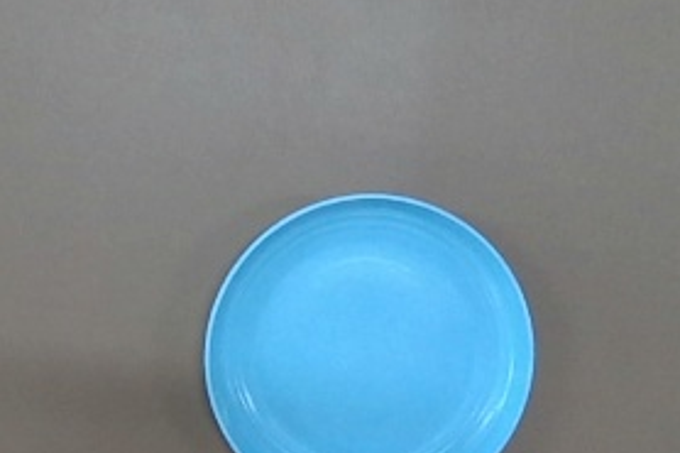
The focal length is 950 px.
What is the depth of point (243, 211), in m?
0.580
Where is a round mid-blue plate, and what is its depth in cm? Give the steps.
Pixel: (368, 348)
Edge pixels: (206, 356), (532, 356)
Span in pixels = 532 − 206 = 326 px
Actual span ≈ 19.6 cm
Distance = focal length × actual span ÷ span in pixels = 950 × 19.6 ÷ 326 = 57.1 cm
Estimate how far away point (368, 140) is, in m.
0.576
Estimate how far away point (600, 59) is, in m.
0.572
